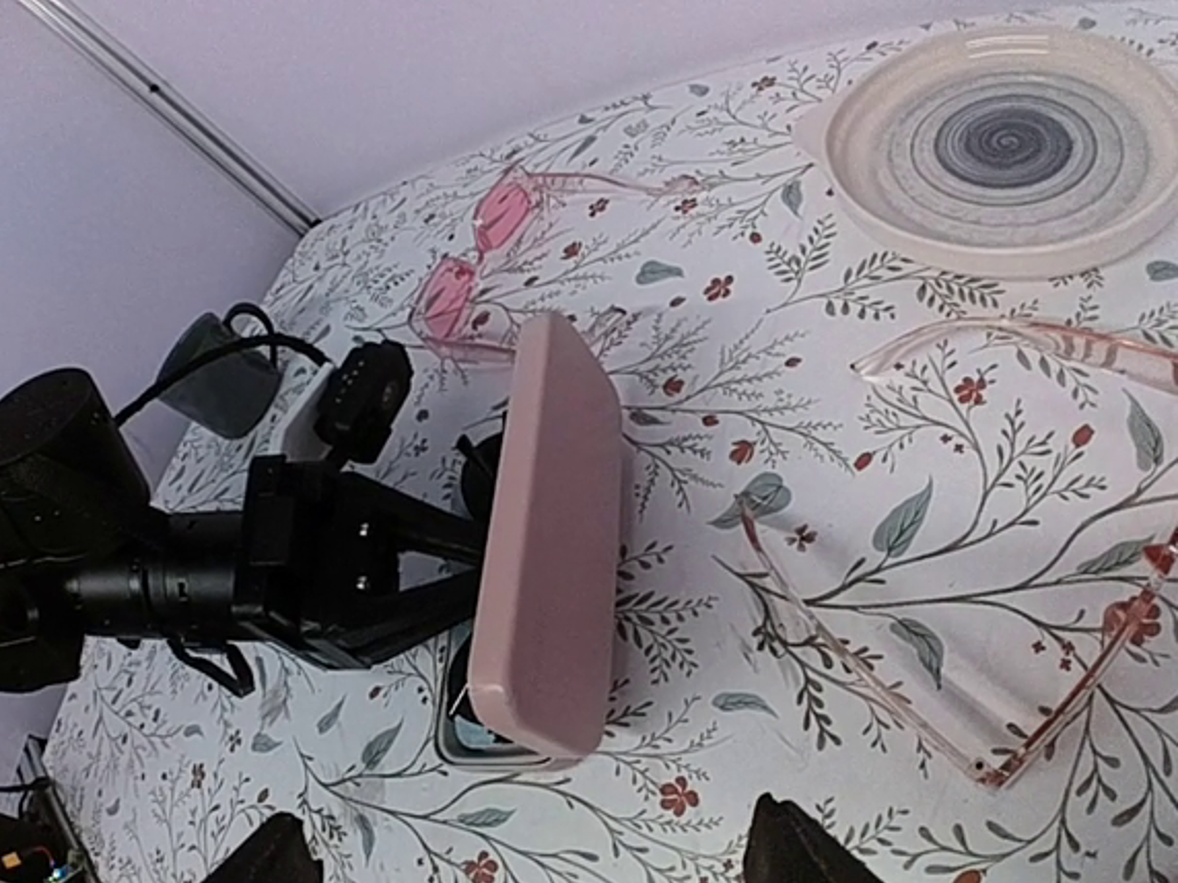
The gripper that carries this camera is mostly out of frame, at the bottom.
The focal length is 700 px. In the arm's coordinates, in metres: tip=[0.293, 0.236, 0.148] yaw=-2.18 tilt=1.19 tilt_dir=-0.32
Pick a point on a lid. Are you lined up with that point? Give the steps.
Lid: pixel (544, 626)
Spot straight below the gripper: (796, 878)
Error right in the picture ≈ -0.046 m
Error up in the picture ≈ 0.080 m
Picture right, in the arm's axes = (cos(yaw), sin(yaw)) = (cos(-2.18), sin(-2.18)) = (-0.572, -0.820)
Picture up, in the arm's axes = (-sin(yaw), cos(yaw)) = (0.820, -0.572)
Move = error right × picture right + error up × picture up = -0.046 × (-0.572, -0.820) + 0.080 × (0.820, -0.572) = (0.092, -0.008) m
New position = tip + move = (0.293, 0.236) + (0.092, -0.008) = (0.385, 0.228) m
Distance to move = √(0.092² + (-0.008)²) = 0.092 m
Lined up (within 0.02 m)? 0.092 ≥ 0.02, so no
